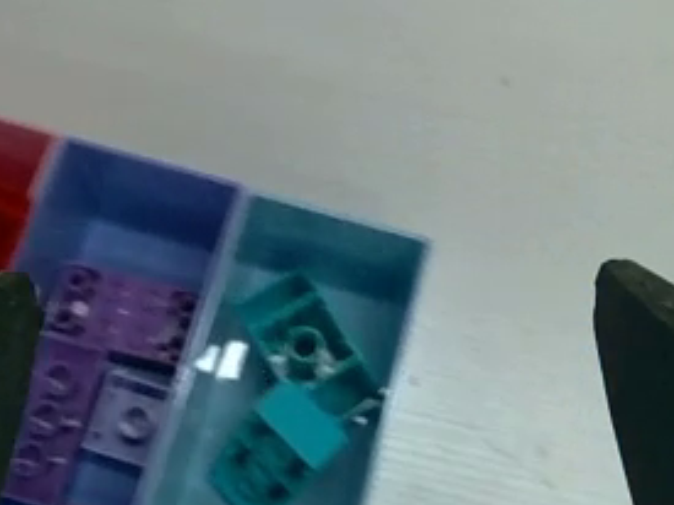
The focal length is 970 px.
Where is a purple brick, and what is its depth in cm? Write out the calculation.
Location: (67, 373)
Opposite edges: (34, 503), (74, 346)
Size in the image = sqrt((74 - 34)^2 + (503 - 346)^2) = 162 px
Real size ≈ 6.1 cm
Distance = focal length * real size / size in the image = 970 * 6.1 / 162 = 36.5 cm
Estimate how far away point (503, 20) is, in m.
0.488
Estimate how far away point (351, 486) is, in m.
0.381
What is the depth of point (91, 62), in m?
0.464
